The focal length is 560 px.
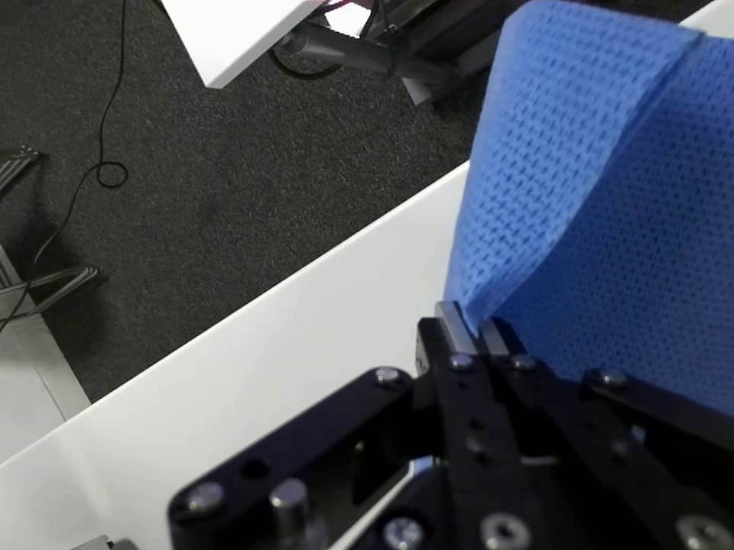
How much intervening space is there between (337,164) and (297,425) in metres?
1.252

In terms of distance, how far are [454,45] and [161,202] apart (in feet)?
3.240

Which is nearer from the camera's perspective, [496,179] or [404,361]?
[496,179]

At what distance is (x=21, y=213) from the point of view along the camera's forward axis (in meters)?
1.912

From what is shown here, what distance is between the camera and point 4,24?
5.689ft

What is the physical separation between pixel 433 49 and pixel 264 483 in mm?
964

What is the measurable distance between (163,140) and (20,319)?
3.147 feet

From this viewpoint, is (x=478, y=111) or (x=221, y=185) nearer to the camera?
(x=478, y=111)

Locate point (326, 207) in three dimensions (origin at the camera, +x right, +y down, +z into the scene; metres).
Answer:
(-0.099, -0.166, 1.367)

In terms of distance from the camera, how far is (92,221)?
5.770 feet

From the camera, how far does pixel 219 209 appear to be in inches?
59.66

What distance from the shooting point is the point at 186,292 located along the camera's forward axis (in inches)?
65.35

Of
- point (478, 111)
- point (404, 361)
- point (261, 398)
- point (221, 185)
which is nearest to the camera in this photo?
point (404, 361)

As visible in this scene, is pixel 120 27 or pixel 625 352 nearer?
pixel 625 352

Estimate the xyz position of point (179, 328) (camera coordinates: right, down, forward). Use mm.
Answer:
(-577, 166, 1715)

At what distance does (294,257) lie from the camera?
1.452m

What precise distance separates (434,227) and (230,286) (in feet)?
4.258

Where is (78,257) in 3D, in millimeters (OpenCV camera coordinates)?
(-947, -59, 1833)

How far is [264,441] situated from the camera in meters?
0.100

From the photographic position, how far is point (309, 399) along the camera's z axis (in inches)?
17.00

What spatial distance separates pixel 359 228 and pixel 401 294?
982 millimetres

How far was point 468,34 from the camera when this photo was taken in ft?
3.185

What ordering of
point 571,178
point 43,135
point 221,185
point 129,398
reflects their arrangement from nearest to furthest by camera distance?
point 571,178 → point 129,398 → point 221,185 → point 43,135
